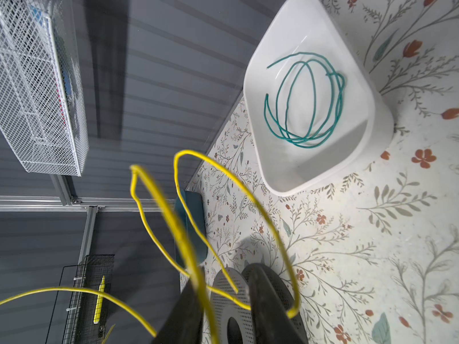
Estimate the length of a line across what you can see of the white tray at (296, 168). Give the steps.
Real size ≈ 23.8 cm
Opposite edges: (261, 39), (344, 175)
Size in pixels = sqrt((344 - 261)^2 + (175 - 39)^2) = 159 px
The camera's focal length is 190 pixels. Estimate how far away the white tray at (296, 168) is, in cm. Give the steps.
Distance = focal length * real size / size in pixels = 190 * 23.8 / 159 = 28.4 cm
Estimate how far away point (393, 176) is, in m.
0.200
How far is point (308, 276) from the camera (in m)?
0.278
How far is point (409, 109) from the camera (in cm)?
19.1
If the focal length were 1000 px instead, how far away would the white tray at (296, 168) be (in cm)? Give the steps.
Distance = focal length * real size / size in pixels = 1000 * 23.8 / 159 = 149.7 cm
